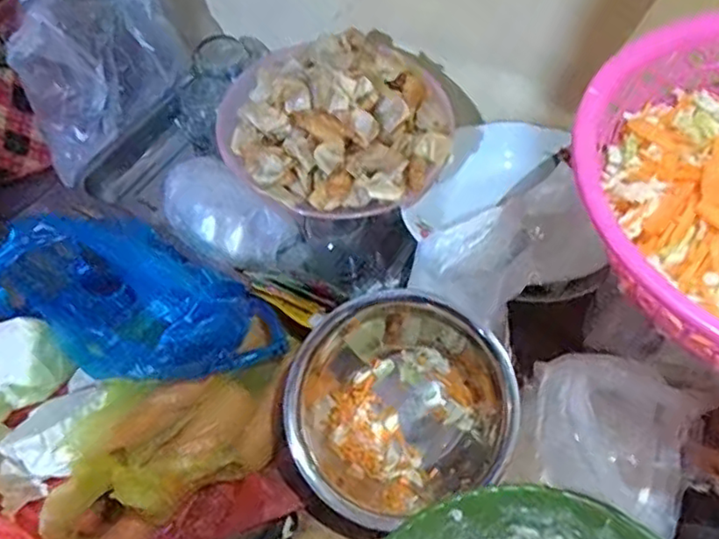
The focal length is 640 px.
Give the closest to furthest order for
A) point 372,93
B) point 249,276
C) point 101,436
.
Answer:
point 101,436 < point 372,93 < point 249,276

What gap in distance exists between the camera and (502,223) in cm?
53.4

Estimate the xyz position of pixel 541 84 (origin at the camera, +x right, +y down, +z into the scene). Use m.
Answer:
(0.180, -0.183, 0.626)

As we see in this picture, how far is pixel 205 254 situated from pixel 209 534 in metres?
0.252

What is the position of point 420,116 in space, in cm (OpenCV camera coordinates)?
(5.7, -14.5, 60.0)

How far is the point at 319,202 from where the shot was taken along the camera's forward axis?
555mm

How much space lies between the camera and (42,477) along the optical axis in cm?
54.5

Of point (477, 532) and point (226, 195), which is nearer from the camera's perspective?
point (477, 532)

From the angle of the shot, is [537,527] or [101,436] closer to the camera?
[537,527]

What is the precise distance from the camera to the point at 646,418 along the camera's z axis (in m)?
0.472

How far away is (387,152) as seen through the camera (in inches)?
21.95

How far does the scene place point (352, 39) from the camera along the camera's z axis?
0.616 metres

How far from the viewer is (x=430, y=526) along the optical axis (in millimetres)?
426

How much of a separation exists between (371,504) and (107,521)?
0.682 ft

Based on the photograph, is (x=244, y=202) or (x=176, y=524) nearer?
(x=176, y=524)

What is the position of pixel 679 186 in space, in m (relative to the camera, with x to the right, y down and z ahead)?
(0.197, -0.051, 0.389)

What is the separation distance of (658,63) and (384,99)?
22.3 centimetres

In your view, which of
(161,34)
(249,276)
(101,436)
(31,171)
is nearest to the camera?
(101,436)

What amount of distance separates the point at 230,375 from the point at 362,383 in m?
0.116

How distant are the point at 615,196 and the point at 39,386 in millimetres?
503

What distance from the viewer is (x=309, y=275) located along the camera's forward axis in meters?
0.626

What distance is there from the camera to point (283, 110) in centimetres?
57.2
